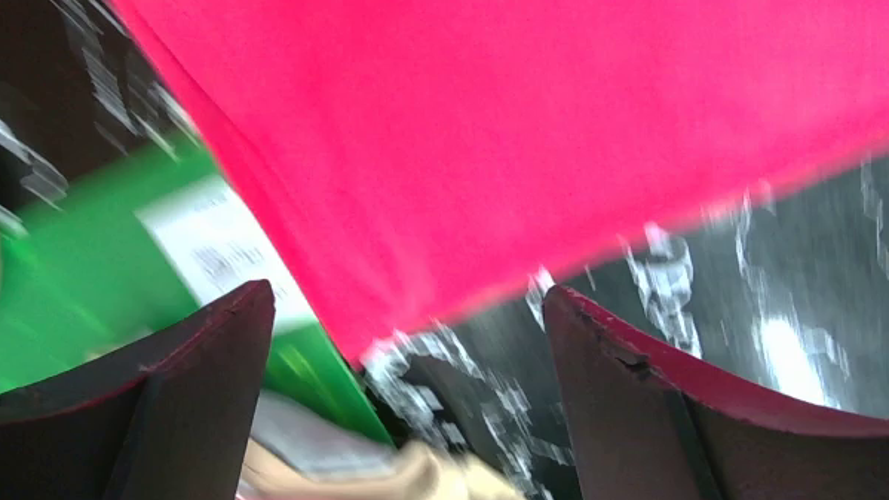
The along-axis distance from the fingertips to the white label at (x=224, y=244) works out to 3 in.
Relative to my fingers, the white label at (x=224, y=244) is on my left.
